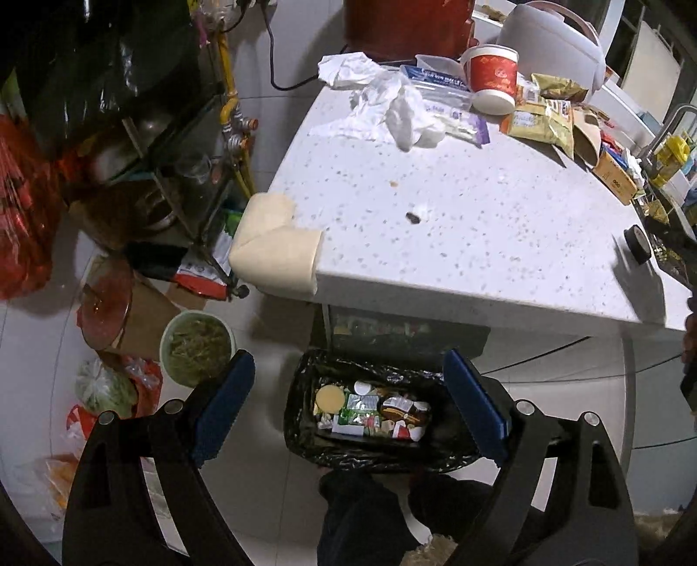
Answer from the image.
Point to the white counter. (Use N/A if it's out of view.)
(x=458, y=227)
Point to the red cup, then give the depth in cm. (Use N/A if it's out of view.)
(x=495, y=79), 20.5 centimeters
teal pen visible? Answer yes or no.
no
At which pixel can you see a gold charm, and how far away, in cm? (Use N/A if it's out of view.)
N/A
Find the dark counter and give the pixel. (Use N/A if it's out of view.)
N/A
Can you tell if point (x=163, y=242) is closer to the camera than point (x=417, y=311)? Answer yes or no.
no
